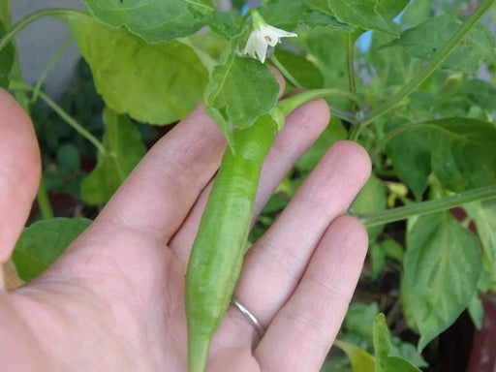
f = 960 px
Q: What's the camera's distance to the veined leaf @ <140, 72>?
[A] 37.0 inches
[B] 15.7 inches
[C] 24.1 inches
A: [B] 15.7 inches
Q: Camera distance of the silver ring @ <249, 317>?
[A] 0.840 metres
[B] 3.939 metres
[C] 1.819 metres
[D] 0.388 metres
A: [D] 0.388 metres
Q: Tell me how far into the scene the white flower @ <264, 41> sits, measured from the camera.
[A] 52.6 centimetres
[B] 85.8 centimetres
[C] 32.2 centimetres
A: [C] 32.2 centimetres
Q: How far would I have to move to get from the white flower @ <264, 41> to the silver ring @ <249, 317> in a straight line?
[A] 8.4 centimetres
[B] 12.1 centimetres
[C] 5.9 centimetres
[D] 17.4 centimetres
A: [B] 12.1 centimetres
